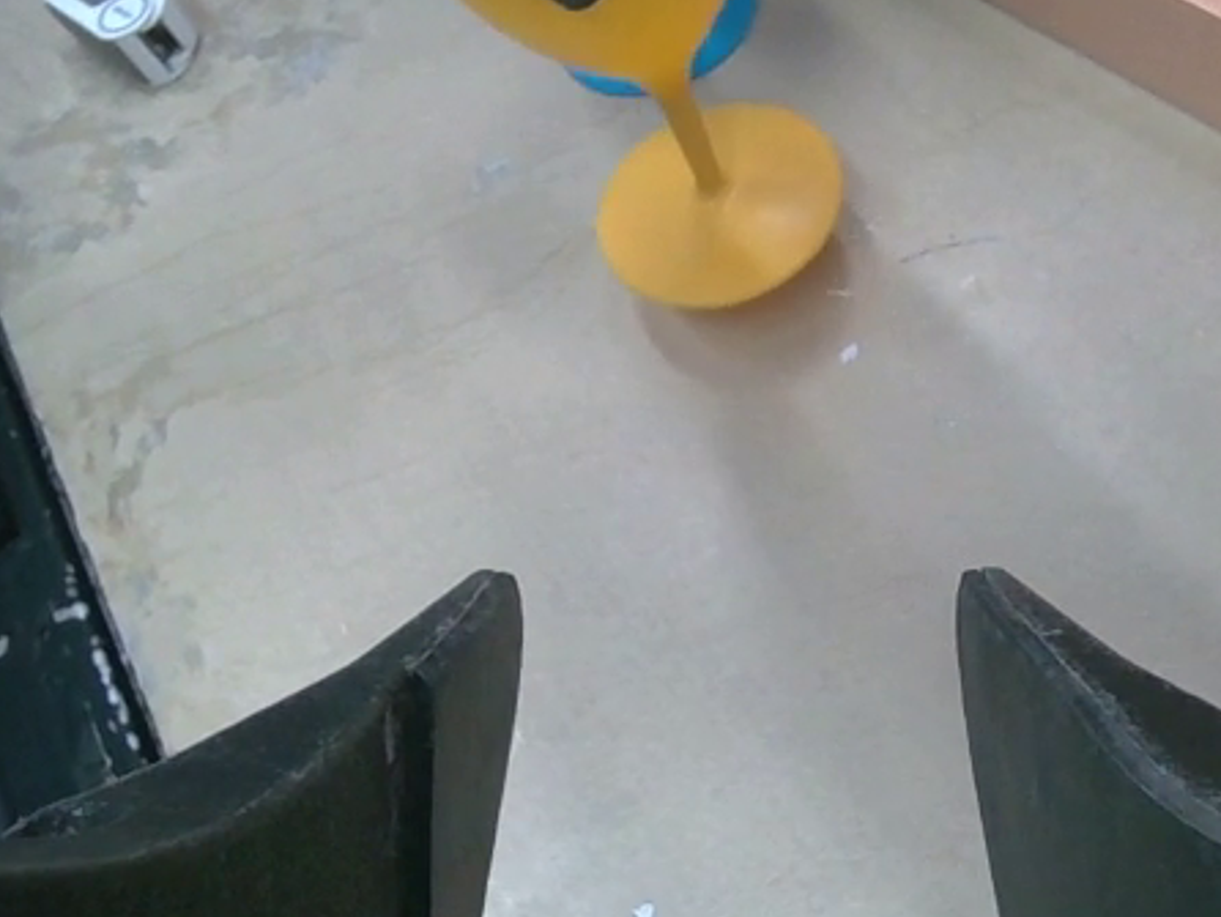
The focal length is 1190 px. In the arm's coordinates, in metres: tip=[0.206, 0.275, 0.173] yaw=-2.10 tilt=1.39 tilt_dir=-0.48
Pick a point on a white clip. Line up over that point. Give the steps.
White clip: at (119, 9)
Spot straight below the gripper: (902, 839)
Offset right in the image: about -0.283 m
Offset up in the image: about 0.318 m
Image right, in the arm's axes = (cos(yaw), sin(yaw)) = (cos(-2.10), sin(-2.10)) = (-0.505, -0.863)
Image up, in the arm's axes = (-sin(yaw), cos(yaw)) = (0.863, -0.505)
Move = offset right * image right + offset up * image up = -0.283 * (-0.505, -0.863) + 0.318 * (0.863, -0.505) = (0.417, 0.084) m
New position = tip + move = (0.206, 0.275) + (0.417, 0.084) = (0.623, 0.359) m
Distance to move = sqrt(0.417^2 + 0.084^2) = 0.425 m
Lined up before moving (within 0.02 m)? 0.425 >= 0.02, so no
